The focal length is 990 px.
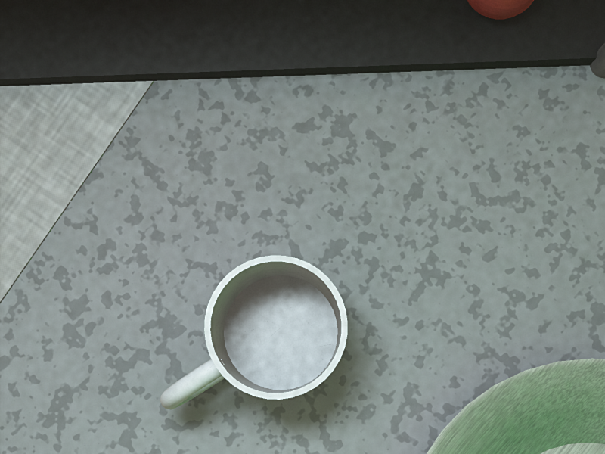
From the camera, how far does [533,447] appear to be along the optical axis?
0.546 metres

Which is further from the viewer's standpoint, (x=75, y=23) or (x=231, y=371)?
(x=75, y=23)

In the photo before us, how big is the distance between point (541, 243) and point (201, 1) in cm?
24.1

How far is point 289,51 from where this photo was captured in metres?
0.569

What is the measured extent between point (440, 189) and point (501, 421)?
0.135 metres

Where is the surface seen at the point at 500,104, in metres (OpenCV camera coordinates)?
(0.116, -0.072, 0.580)

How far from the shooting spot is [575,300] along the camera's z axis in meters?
0.564

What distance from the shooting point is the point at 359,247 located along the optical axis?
22.41 inches

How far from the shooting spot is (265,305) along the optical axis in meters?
0.561

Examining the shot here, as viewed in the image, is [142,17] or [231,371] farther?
[142,17]

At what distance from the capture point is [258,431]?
0.555 m

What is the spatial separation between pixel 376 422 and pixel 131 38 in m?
0.260

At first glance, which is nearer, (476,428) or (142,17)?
(476,428)

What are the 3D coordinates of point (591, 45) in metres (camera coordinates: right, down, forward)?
(0.167, -0.105, 0.568)

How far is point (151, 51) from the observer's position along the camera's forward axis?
570mm

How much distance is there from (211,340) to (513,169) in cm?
21.0

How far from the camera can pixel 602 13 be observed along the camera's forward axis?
57.1 cm
